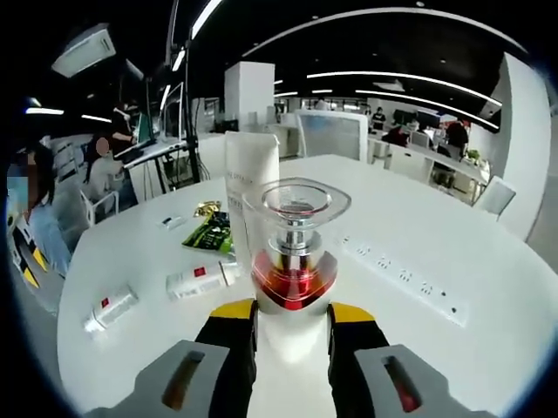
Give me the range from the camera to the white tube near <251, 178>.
~9.3 centimetres

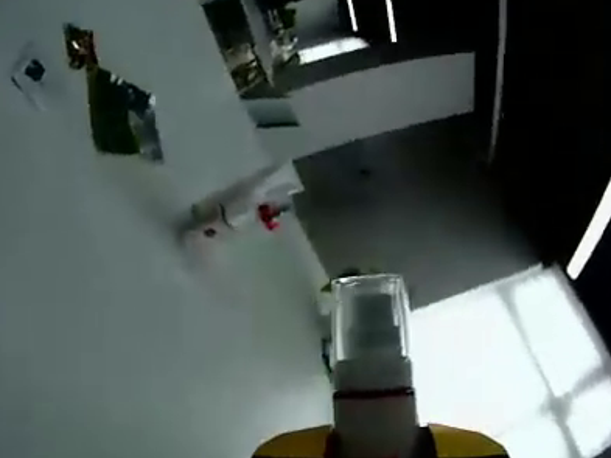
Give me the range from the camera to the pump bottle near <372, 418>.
~8.8 centimetres

